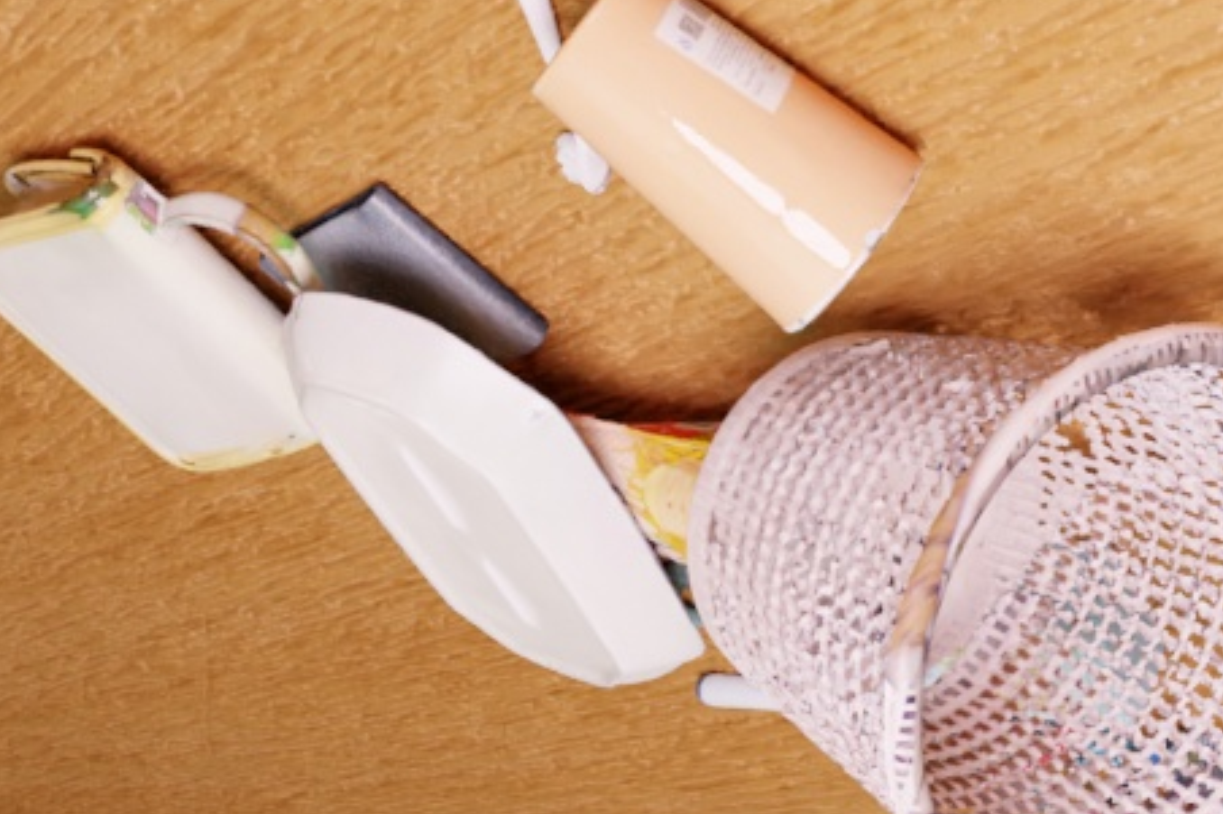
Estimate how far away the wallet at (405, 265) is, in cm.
109.6
